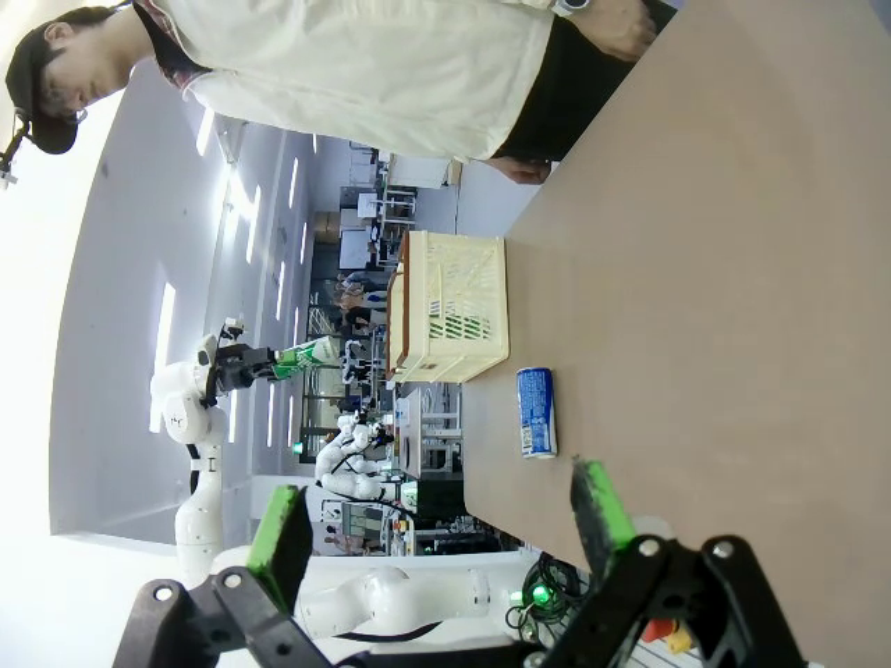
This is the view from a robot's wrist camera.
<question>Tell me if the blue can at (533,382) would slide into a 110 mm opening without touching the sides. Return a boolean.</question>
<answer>true</answer>
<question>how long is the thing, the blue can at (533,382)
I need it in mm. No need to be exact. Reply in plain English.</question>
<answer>Maybe 133 mm.</answer>
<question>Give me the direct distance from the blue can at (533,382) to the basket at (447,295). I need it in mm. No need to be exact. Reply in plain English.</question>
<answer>Just about 288 mm.</answer>
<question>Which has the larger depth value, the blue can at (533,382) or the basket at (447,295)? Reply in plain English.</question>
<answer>The basket is the more distant one.</answer>
